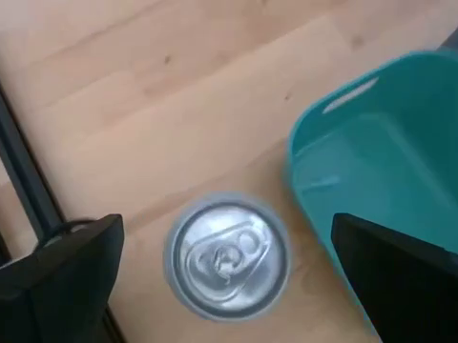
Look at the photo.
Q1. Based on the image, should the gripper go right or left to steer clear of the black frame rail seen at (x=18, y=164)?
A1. Right

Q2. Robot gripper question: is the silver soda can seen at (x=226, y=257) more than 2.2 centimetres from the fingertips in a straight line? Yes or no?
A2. Yes

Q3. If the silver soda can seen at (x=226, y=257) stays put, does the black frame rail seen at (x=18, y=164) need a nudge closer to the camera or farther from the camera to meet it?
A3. Closer

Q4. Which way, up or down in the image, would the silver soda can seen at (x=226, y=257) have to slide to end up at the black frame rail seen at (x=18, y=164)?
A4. Up

